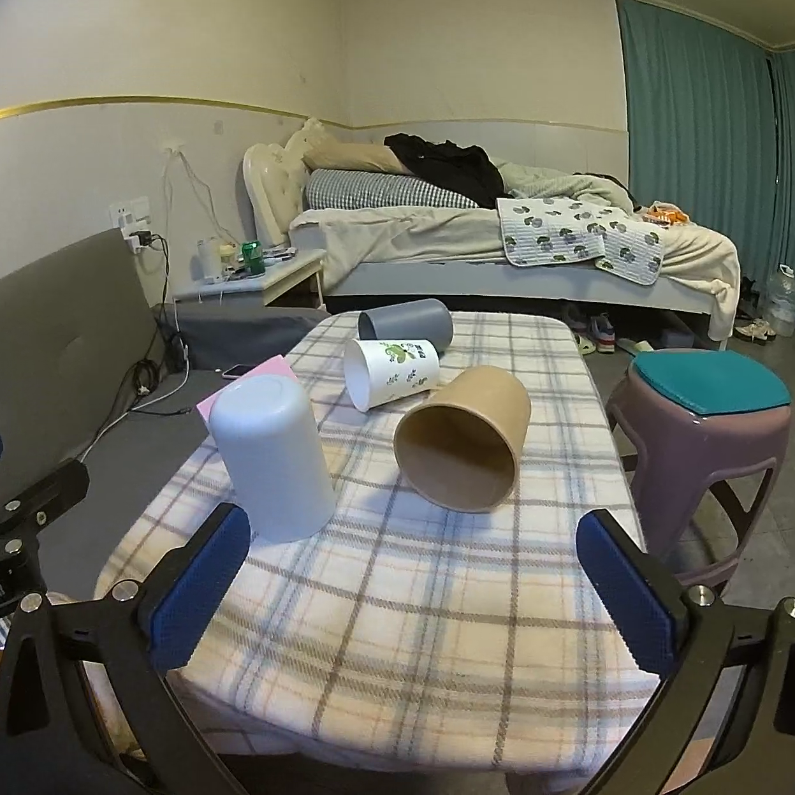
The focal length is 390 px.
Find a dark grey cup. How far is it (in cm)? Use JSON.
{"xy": [420, 318], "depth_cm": 45.6}
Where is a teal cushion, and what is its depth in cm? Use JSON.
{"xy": [703, 382], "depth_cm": 48.2}
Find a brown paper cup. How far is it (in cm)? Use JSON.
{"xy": [459, 445], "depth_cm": 32.8}
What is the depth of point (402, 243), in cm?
147.4
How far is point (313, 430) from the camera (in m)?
0.247
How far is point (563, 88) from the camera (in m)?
2.051
